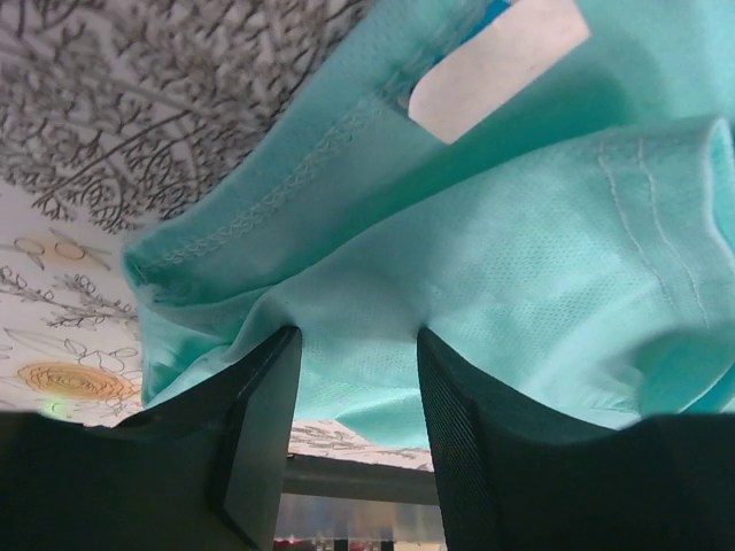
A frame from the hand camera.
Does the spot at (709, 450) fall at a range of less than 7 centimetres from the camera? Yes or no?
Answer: yes
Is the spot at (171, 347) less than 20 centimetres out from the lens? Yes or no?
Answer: yes
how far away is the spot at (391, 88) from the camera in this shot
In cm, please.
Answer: Estimated at 7.9 centimetres.
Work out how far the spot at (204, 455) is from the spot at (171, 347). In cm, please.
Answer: Close to 9.5 centimetres.
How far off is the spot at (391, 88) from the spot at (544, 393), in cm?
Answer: I get 14.4 centimetres.
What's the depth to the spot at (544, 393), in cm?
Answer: Approximately 17.9 centimetres.
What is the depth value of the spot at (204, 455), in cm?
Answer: 6.0 centimetres.
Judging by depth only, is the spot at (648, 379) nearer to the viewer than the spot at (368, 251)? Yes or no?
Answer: no
